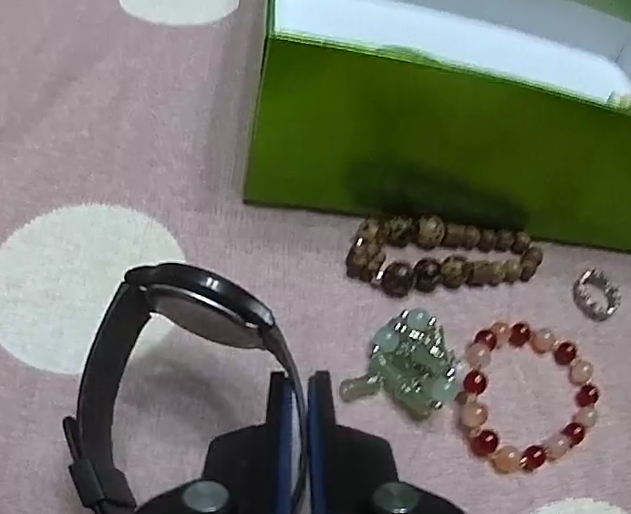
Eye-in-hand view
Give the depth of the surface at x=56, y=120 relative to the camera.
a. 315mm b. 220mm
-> b. 220mm
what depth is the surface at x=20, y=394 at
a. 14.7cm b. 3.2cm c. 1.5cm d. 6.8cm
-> a. 14.7cm
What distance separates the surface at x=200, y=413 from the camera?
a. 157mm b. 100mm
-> a. 157mm
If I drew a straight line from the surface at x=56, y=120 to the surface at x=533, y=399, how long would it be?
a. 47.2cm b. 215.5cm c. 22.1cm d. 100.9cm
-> c. 22.1cm
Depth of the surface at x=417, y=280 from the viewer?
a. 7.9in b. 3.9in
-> a. 7.9in
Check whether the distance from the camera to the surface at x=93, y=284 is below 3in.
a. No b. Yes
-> a. No
